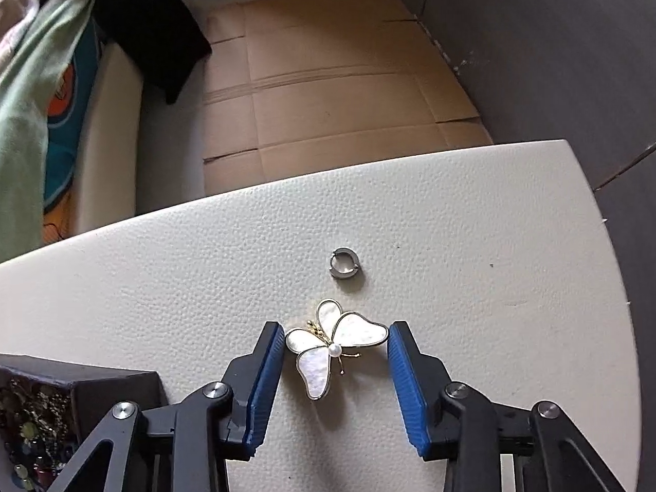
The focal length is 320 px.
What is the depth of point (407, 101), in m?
0.71
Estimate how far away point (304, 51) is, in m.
0.75
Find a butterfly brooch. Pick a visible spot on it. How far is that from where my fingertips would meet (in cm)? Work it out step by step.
Where the fingertips would meet: at (333, 330), depth ~ 13.1 cm
Butterfly brooch: at (335, 330), depth ~ 12.5 cm
Ahead = object depth - fingertip depth = 12.5 - 13.1 = -0.6 cm
Right of the fingertips ~ 0.1 cm
Down from the fingertips ~ -0.2 cm
Straight-line distance = sqrt(ahead**2 + right**2 + down**2) = sqrt((-0.6)**2 + 0.1**2 + (-0.2)**2) = 0.6 cm
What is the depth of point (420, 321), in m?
0.13
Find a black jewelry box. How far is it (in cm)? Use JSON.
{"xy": [95, 388], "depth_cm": 7.1}
